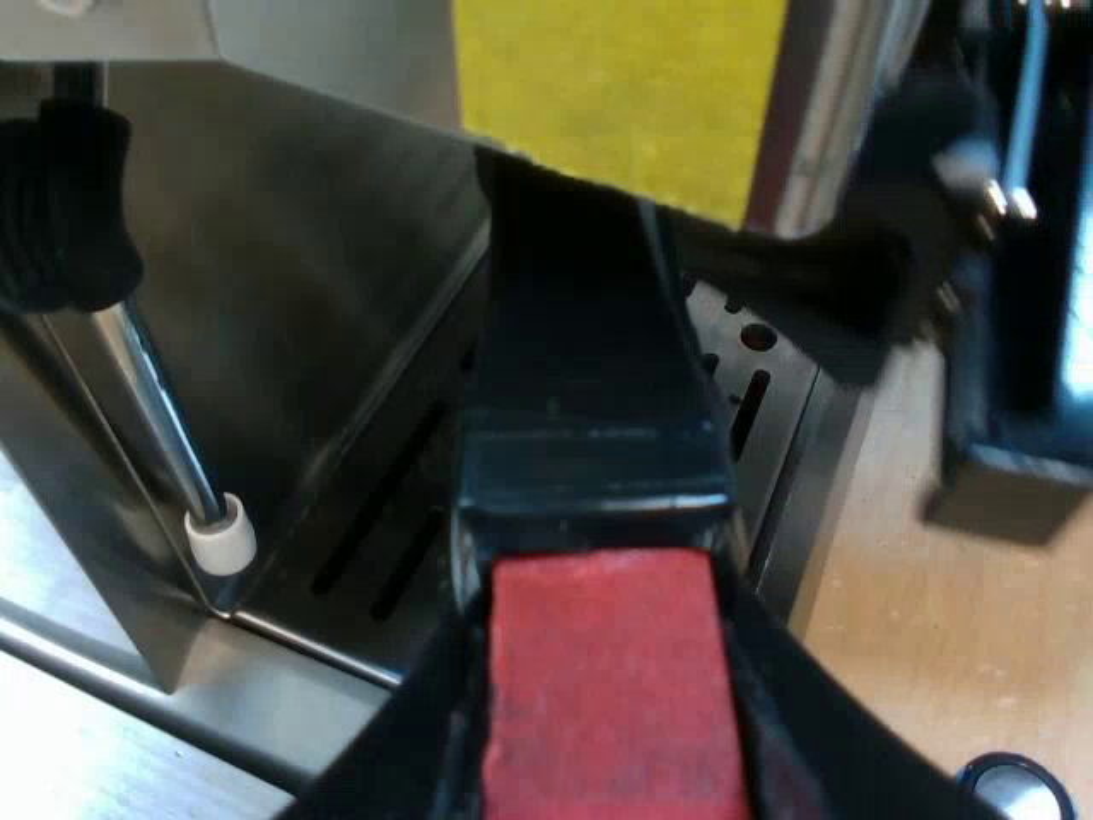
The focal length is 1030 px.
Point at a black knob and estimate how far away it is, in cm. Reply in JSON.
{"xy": [60, 197], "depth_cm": 14.4}
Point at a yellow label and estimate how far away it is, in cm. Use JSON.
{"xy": [624, 86], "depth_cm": 8.1}
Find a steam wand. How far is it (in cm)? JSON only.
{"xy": [171, 445], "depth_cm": 19.4}
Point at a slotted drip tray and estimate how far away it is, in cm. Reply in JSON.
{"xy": [393, 547], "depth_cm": 25.7}
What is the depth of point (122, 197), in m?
0.156
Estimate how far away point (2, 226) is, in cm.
13.7
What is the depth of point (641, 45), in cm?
7.8
